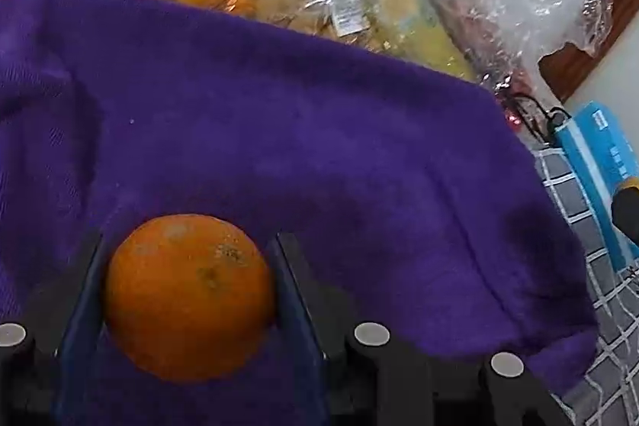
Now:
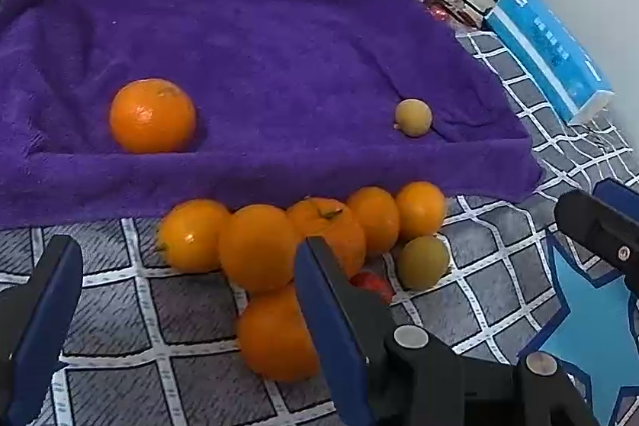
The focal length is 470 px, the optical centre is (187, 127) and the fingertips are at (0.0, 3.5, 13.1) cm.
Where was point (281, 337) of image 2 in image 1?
out of view
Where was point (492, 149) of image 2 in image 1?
[563, 350]
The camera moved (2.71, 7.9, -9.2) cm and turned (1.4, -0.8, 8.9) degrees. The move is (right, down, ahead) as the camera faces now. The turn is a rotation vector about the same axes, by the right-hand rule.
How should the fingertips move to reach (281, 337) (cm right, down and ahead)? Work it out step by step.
In image 1: out of view, so can't triangulate
Depth: about 15.7 cm
Right of the camera: about 3.4 cm
Down from the camera: about 7.7 cm
From the fingertips = (right, down, depth) - fingertips = (3.4, 7.7, 15.7) - (0.0, 3.5, 13.1) = (3.4, 4.2, 2.6) cm
Between the fingers? no
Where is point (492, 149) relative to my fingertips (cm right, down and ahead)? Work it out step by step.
In image 1: (563, 350)
Lens distortion: too large to triangulate
Depth: about 25.4 cm
Right of the camera: about 19.5 cm
Down from the camera: about 1.4 cm
From the fingertips = (right, down, depth) - fingertips = (19.5, 1.4, 25.4) - (0.0, 3.5, 13.1) = (19.5, -2.1, 12.3) cm
Between the fingers? no
